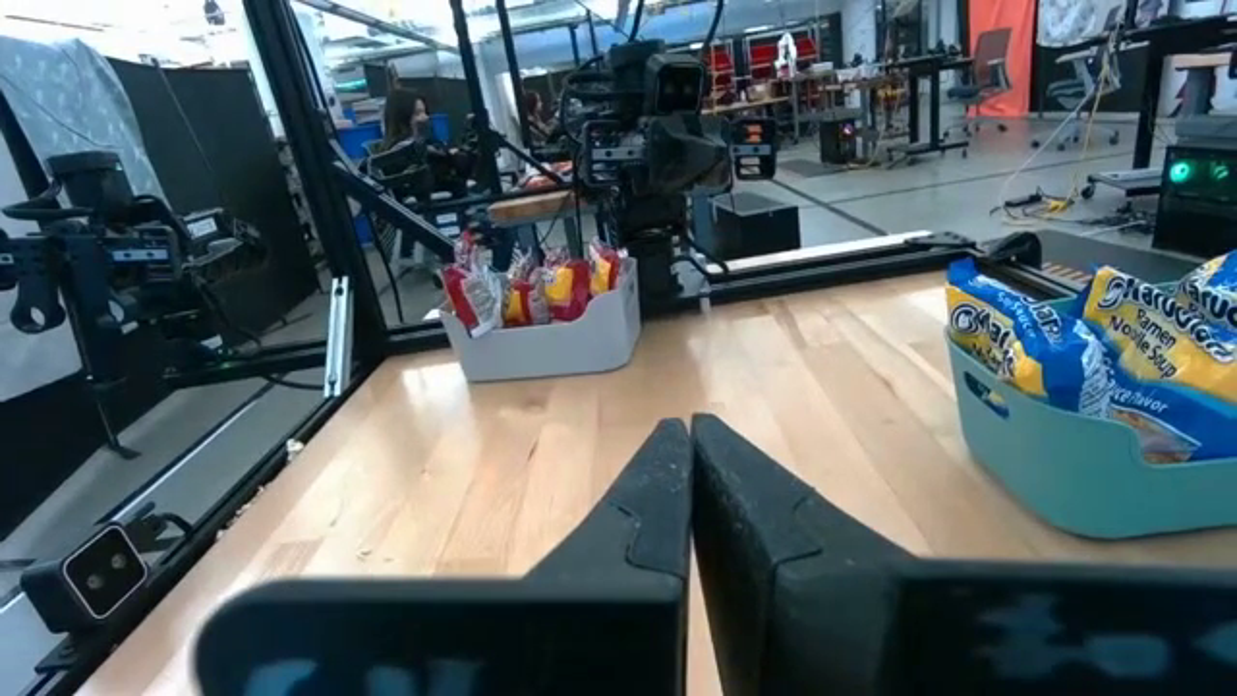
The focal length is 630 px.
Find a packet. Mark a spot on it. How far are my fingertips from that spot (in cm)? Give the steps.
Where the fingertips would meet: pixel (680, 456), depth: about 10.9 cm
Packet: pixel (1033, 345), depth: about 30.1 cm
Forward = object depth - fingertip depth = 30.1 - 10.9 = 19.2 cm
Right of the fingertips: about 18.9 cm
Down from the fingertips: about -2.0 cm
Straight-line distance = sqrt(forward^2 + right^2 + down^2) = sqrt(19.2^2 + 18.9^2 + (-2.0)^2) = 27.0 cm
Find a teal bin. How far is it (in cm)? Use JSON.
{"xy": [1064, 457], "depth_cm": 29.8}
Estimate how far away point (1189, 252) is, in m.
2.638
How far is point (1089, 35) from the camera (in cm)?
385.0
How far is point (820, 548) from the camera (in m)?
0.063
